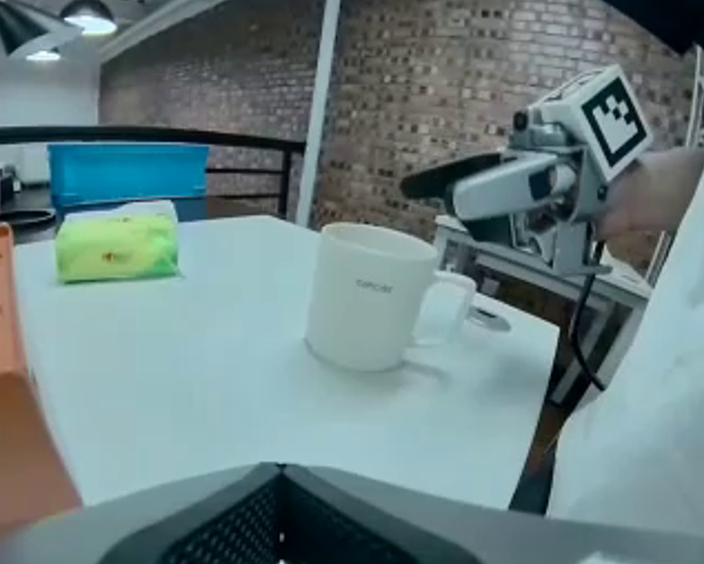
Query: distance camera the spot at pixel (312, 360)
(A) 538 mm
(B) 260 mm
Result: (B) 260 mm
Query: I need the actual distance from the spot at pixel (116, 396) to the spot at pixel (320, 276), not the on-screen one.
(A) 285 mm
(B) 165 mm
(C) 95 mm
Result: (B) 165 mm
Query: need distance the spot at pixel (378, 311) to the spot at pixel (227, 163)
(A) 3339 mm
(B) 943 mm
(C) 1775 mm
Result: (A) 3339 mm
